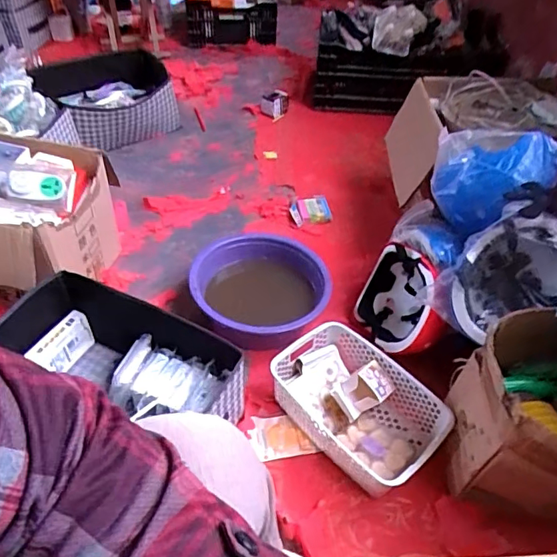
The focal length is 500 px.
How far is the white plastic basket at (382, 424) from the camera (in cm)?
90.4
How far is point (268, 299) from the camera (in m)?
1.011
